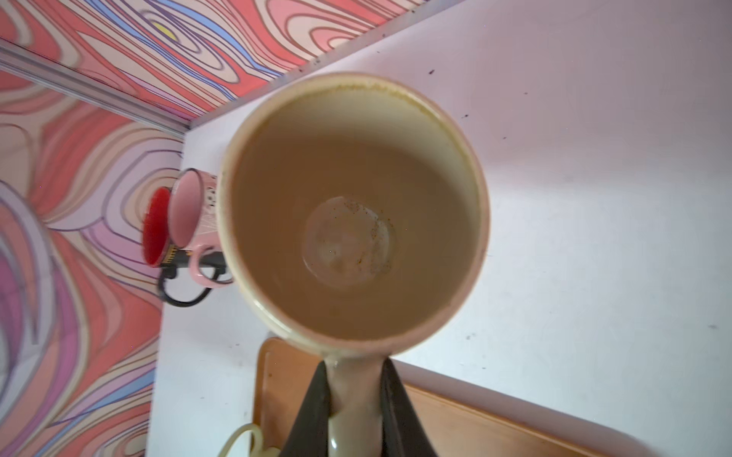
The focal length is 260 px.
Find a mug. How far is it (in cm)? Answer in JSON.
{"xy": [191, 208], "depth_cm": 29.7}
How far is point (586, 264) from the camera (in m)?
0.180
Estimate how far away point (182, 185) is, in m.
0.305
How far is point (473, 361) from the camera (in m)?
0.213
